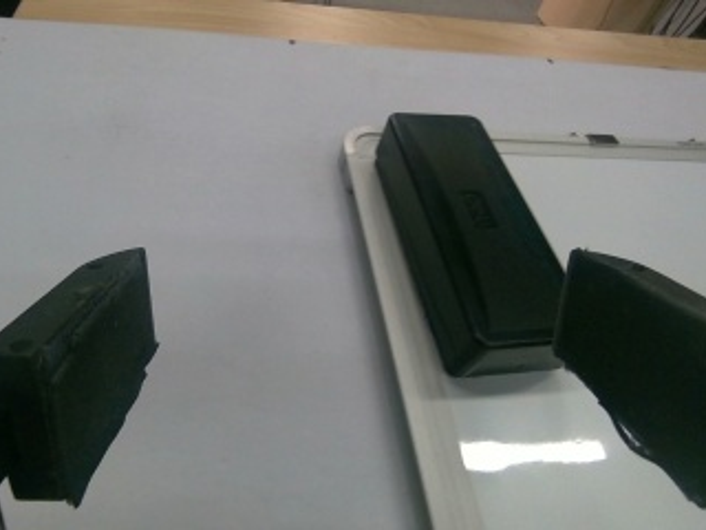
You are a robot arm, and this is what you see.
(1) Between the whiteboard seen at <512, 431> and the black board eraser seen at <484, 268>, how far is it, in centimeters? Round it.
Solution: 6 cm
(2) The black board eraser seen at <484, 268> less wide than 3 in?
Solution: yes
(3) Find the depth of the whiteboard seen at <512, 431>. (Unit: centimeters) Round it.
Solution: 18 cm
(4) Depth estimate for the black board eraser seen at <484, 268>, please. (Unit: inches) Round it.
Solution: 7 in
